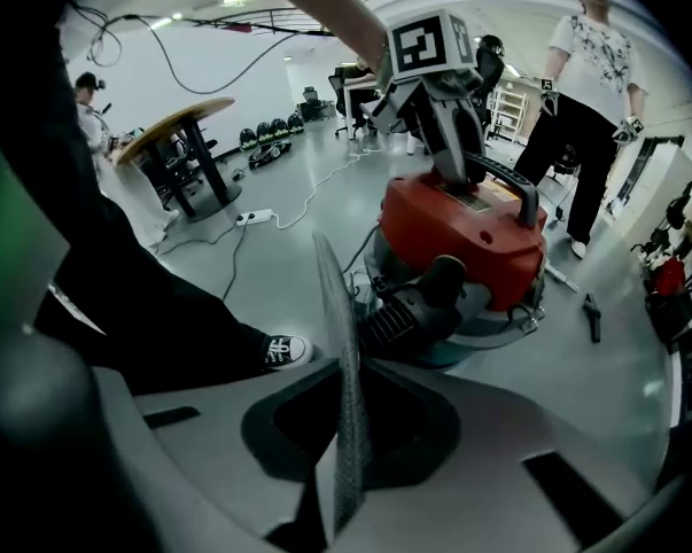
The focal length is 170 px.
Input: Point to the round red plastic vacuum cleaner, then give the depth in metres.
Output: (467,232), 0.123 m
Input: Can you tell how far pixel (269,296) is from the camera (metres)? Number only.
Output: 0.642
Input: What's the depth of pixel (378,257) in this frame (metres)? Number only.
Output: 0.236
